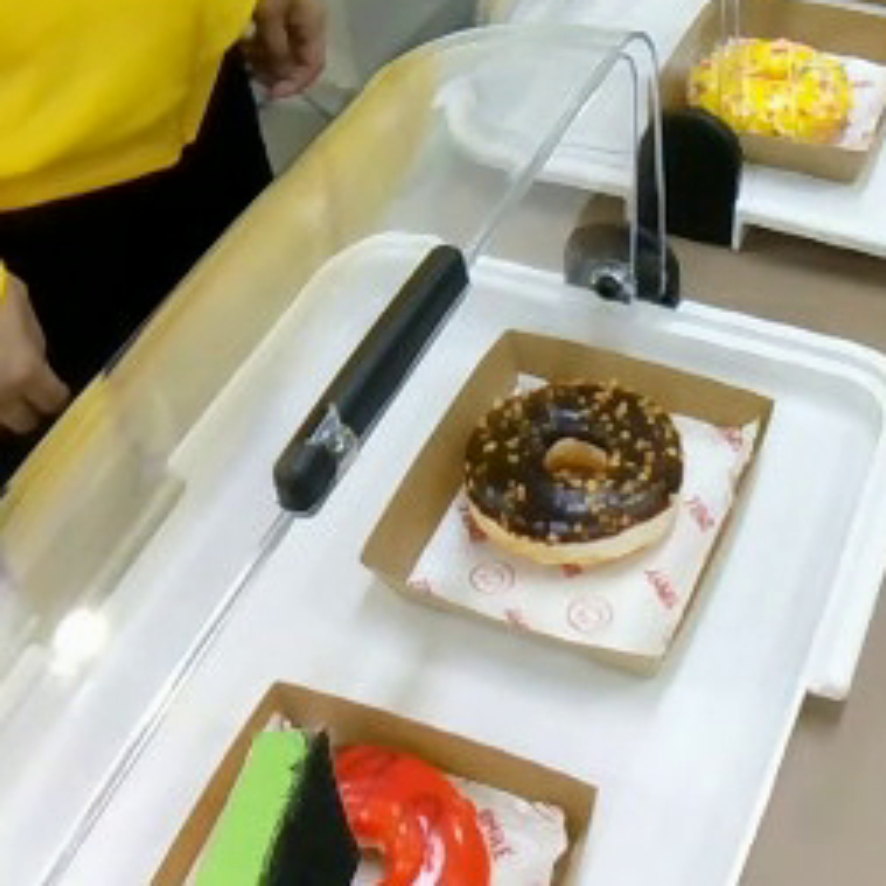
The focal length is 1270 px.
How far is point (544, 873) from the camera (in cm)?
42.1
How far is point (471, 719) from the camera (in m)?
0.475
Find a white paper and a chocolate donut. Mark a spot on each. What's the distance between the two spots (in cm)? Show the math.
White paper: at (625, 604), depth ≈ 50.7 cm
Chocolate donut: at (576, 460), depth ≈ 53.1 cm
Difference across the image ≈ 6.0 cm
Depth difference = 53.1 − 50.7 = 2.4 cm
Straight-line distance = √(difference across the image² + depth difference²) = √(6.0² + 2.4²) = 6.5 cm
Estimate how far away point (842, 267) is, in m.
0.653
